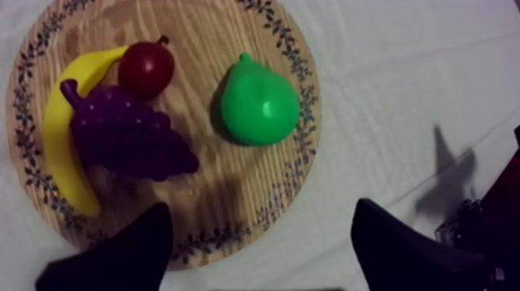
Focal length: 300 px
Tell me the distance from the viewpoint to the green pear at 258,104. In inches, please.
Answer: 9.5 inches
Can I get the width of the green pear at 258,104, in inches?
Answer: 2.7 inches
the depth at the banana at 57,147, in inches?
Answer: 8.1 inches
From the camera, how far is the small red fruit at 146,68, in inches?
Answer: 9.0 inches
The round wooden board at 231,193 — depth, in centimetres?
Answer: 29.2 centimetres
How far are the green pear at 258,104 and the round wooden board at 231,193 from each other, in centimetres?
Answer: 9.8 centimetres
